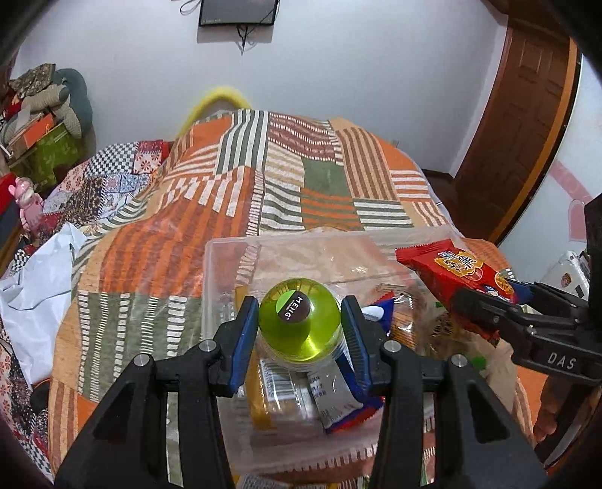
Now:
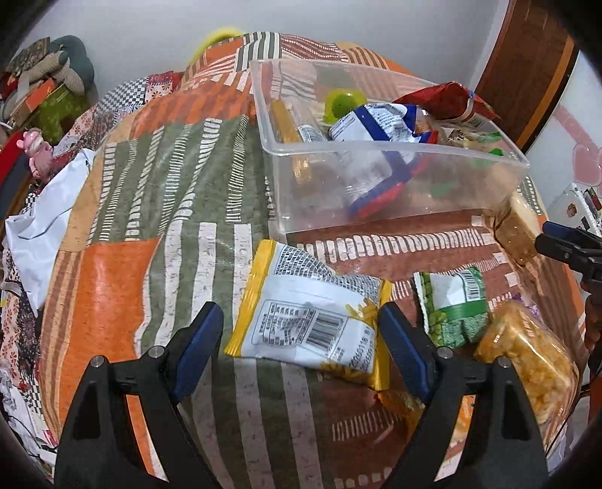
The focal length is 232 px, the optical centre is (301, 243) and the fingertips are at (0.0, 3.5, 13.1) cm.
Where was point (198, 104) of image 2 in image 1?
[163, 262]
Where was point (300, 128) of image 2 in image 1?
[262, 360]
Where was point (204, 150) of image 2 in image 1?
[171, 339]
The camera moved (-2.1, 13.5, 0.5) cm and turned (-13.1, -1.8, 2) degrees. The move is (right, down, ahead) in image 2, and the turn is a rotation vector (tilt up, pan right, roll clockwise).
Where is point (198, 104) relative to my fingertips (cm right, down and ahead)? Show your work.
Match in image 1: (163, 262)
Lens distortion: too large to triangulate
Depth ~ 21.0 cm
Right of the camera ~ -11.7 cm
Down from the camera ~ -15.8 cm
From the fingertips = (right, down, depth) - fingertips = (-11.7, -15.8, 21.0) - (0.0, 3.5, 13.1) = (-11.7, -19.3, 7.9) cm
Between the fingers? no
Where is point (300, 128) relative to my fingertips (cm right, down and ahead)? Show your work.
Match in image 1: (262, 360)
Lens distortion: too large to triangulate
Depth ~ 15.9 cm
Right of the camera ~ -0.1 cm
Down from the camera ~ -8.6 cm
From the fingertips = (right, down, depth) - fingertips = (-0.1, -8.6, 15.9) - (0.0, 3.5, 13.1) = (-0.1, -12.1, 2.8) cm
Between the fingers? no
